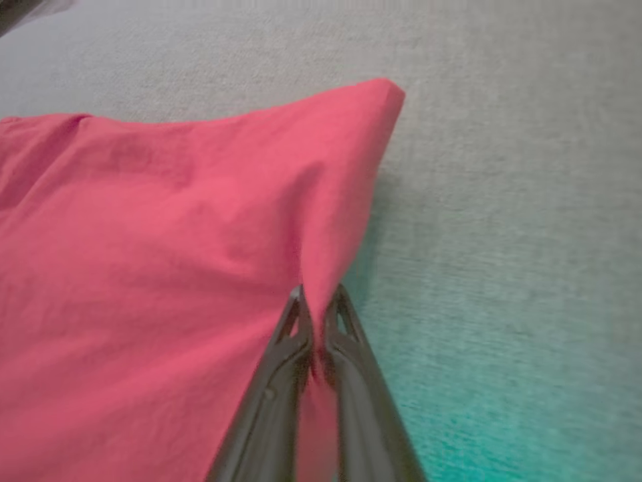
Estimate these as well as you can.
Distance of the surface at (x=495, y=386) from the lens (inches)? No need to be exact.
about 4 in

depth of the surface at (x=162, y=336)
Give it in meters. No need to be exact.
about 0.11 m

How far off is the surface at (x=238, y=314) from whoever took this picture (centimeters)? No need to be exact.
about 11 cm

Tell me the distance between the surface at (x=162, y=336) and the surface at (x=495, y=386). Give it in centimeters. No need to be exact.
about 11 cm

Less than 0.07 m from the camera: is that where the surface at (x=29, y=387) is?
no

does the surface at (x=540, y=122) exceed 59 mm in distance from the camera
yes

